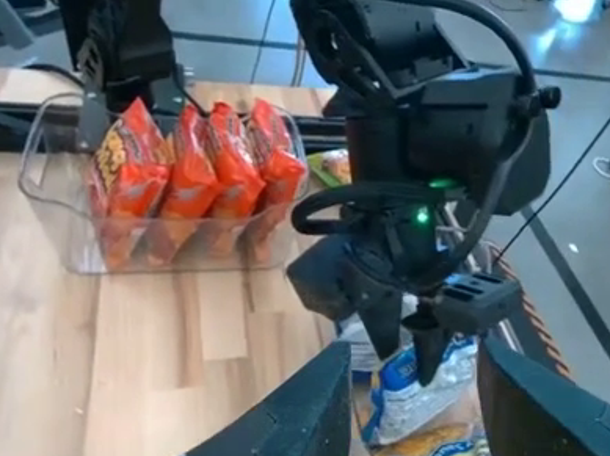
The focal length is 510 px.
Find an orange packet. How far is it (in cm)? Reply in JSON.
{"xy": [193, 188], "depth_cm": 48.9}
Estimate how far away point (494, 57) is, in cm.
302.8
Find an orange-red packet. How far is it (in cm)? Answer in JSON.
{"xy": [130, 166], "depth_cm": 49.5}
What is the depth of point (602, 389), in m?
1.623
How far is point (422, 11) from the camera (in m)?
0.319
